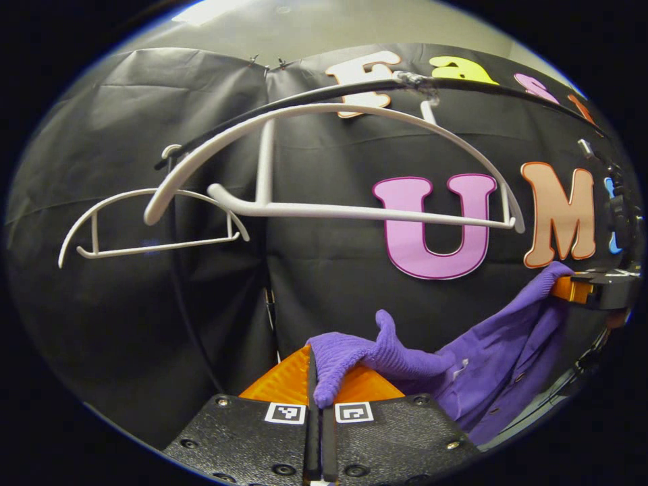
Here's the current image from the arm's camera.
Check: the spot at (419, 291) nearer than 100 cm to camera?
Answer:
Yes.
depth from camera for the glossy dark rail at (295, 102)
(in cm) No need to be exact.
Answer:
That's 19 cm.
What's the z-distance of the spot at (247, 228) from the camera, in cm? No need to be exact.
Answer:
Looks like 60 cm.
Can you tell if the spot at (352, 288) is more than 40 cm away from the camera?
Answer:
Yes.
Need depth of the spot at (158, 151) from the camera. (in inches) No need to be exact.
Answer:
Depth: 13 in.
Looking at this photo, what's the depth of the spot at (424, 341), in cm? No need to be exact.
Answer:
49 cm.
